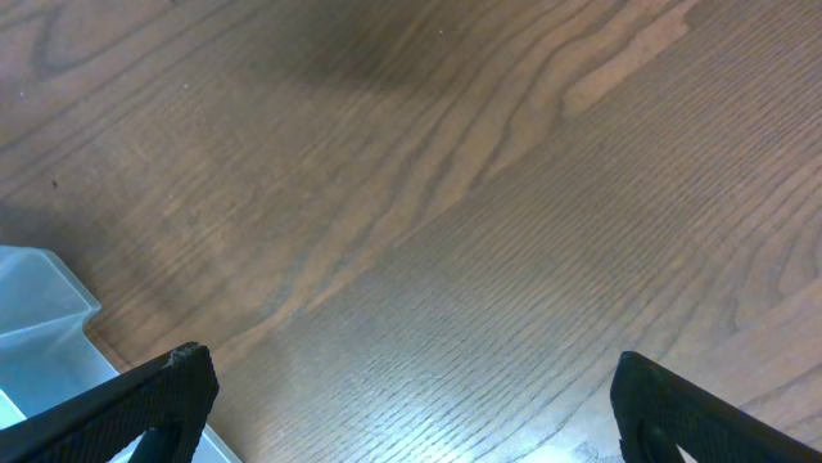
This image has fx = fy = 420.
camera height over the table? roughly 11.3 inches
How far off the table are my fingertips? roughly 7.5 inches
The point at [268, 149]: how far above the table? roughly 0.0 inches
